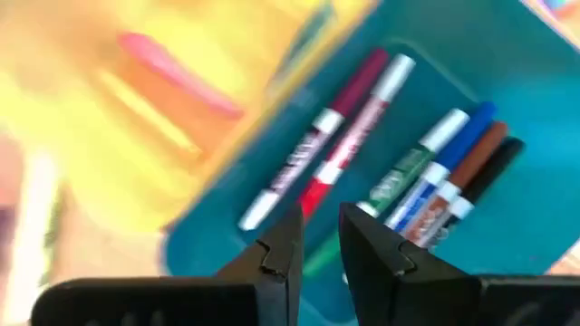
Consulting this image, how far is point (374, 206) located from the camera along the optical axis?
0.589ft

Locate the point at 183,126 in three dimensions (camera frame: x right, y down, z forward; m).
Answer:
(-0.072, -0.025, 0.197)

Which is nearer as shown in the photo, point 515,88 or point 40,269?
point 515,88

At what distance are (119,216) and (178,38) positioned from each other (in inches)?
5.08

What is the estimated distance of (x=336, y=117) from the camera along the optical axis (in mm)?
181

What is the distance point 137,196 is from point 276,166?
0.100m

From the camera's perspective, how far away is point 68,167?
206 mm

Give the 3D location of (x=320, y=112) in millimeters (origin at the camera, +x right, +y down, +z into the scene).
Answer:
(19, -33, 187)

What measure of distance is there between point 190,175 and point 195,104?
47 millimetres

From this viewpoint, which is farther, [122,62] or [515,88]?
[122,62]

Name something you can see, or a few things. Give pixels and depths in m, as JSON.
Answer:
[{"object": "green marker", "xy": [410, 163], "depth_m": 0.178}, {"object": "brown marker", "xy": [469, 177], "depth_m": 0.171}, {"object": "dark red marker", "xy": [349, 96], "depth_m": 0.181}, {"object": "black marker", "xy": [493, 170], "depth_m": 0.169}, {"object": "blue marker", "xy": [458, 156], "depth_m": 0.170}]

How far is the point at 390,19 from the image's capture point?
7.07 inches

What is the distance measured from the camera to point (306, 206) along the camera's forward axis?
18.4 cm

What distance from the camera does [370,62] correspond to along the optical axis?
0.591 ft

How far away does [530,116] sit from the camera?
0.160m

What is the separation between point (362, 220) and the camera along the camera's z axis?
0.287 ft

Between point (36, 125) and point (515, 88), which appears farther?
point (36, 125)

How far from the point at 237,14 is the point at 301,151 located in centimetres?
9.9
